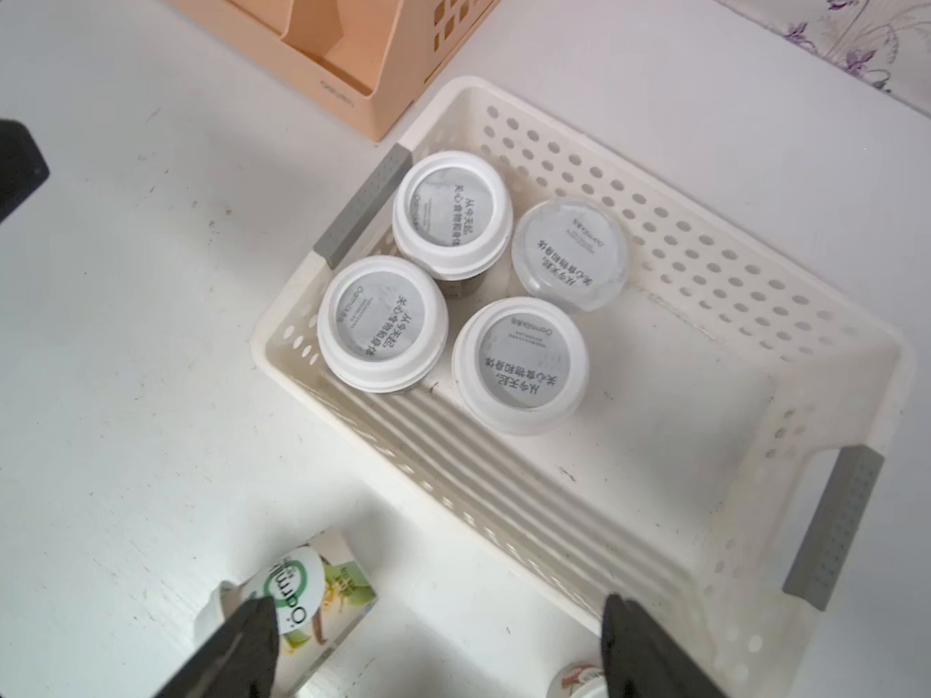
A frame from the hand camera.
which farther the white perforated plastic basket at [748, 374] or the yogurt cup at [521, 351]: the white perforated plastic basket
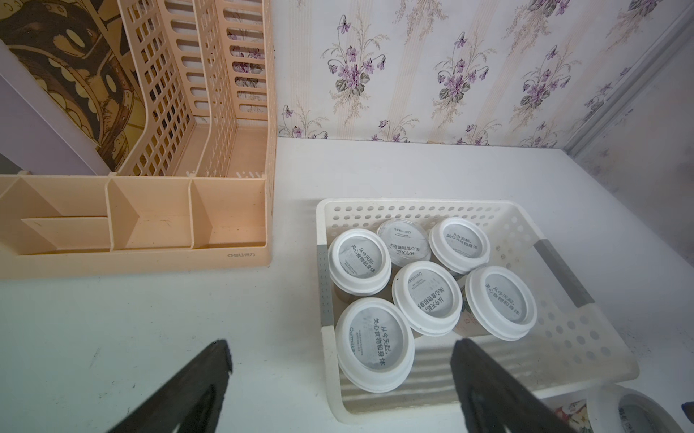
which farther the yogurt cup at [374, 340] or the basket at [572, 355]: the basket
